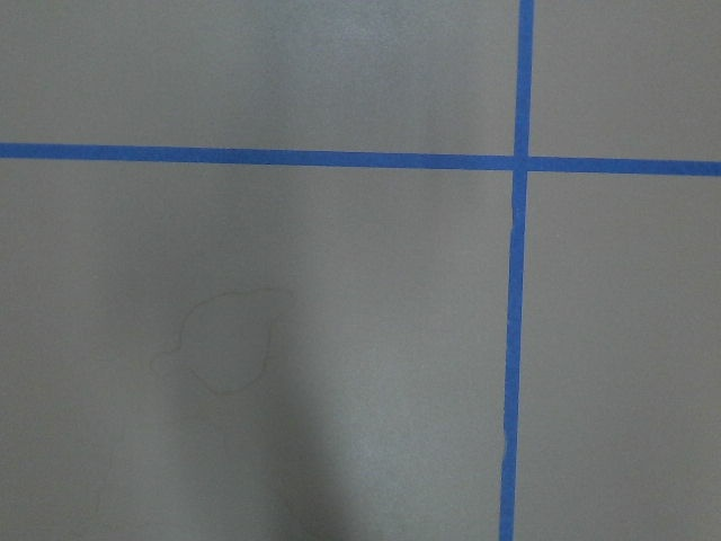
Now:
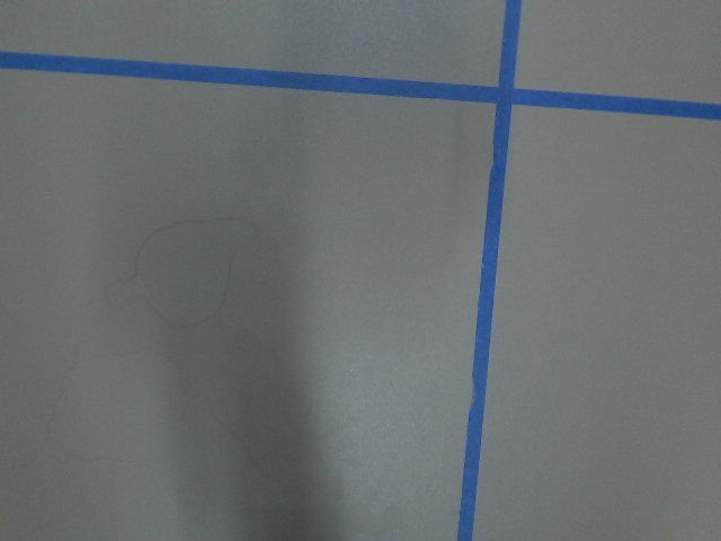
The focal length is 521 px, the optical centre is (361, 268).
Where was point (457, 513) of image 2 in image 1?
out of view
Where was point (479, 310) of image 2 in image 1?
[506, 364]
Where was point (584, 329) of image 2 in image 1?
[606, 377]
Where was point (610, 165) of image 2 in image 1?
[621, 222]
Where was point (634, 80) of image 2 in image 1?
[639, 144]
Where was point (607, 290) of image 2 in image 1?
[626, 339]
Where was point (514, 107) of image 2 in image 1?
[530, 174]
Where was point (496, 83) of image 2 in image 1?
[511, 153]
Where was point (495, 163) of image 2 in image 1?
[514, 226]
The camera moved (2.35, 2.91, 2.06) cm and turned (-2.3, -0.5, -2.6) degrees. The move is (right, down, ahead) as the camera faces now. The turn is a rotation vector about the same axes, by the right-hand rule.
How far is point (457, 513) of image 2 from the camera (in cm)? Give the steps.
Match in image 1: out of view, so can't triangulate
Depth ≈ 35.4 cm
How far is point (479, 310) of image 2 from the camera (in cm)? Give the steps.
Match in image 1: (506, 364)
Lens distortion: small
With the camera's turn undone = (506, 364) rotated by (2.3, 0.5, 2.6) degrees = (506, 349)
Parallax in y = 349 − 310 = 39 px
Pixels from centre = 349 − 268 = 81 px
Depth = (focal length × move down − pixels from centre × move ahead) ÷ parallax = (521 × 2.91 − 81 × 2.06) ÷ 39 = (1516.11 − 166.86) ÷ 39 = 1349.25 ÷ 39 = 34.6 cm
